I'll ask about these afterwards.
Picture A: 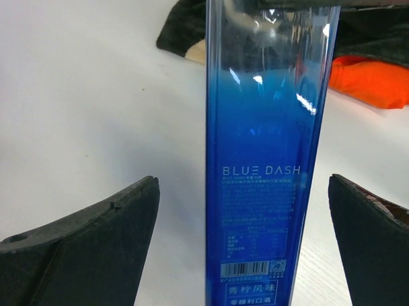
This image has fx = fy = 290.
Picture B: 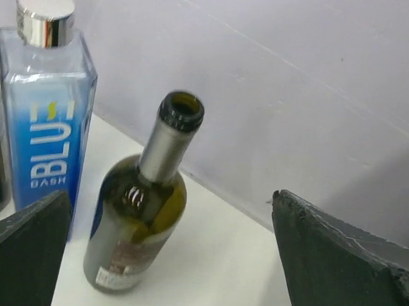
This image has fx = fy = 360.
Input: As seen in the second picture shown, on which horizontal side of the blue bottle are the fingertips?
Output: right
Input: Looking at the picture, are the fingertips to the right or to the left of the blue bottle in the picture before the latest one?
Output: left
